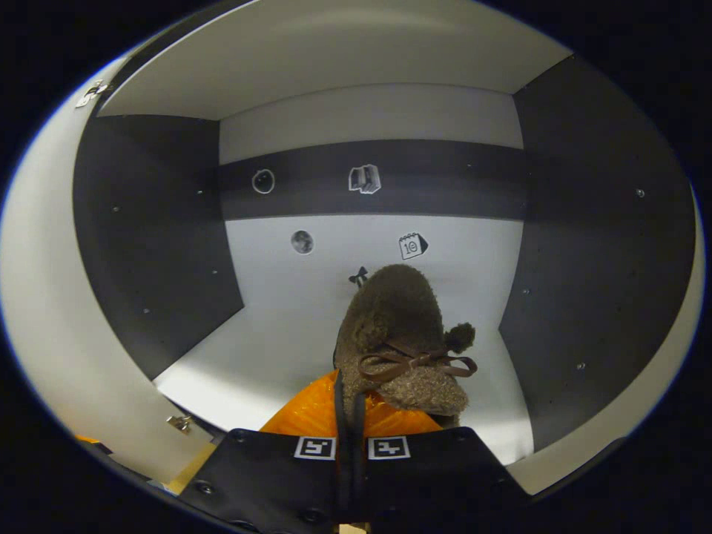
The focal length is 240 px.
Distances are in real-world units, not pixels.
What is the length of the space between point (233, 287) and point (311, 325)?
0.606ft

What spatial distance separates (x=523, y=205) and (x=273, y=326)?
0.46 metres

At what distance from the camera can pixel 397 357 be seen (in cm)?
11.2

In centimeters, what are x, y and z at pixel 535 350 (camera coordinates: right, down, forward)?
(21.0, 10.8, 19.9)

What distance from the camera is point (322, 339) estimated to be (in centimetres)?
34.5

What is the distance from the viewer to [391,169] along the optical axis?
0.984 feet

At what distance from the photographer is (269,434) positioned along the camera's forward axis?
0.06m

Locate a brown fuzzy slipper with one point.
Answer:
(399, 334)

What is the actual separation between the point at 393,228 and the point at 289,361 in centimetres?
25.9

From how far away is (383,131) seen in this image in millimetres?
279

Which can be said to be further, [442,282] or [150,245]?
[442,282]

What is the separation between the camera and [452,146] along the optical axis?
26.6cm

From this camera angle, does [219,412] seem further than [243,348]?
No

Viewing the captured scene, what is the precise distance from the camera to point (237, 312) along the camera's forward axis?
1.380ft

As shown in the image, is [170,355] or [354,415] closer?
[354,415]

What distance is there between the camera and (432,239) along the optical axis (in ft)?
1.07

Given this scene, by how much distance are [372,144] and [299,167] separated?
11.8 centimetres

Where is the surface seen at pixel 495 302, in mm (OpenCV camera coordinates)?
(229, 64, 334)
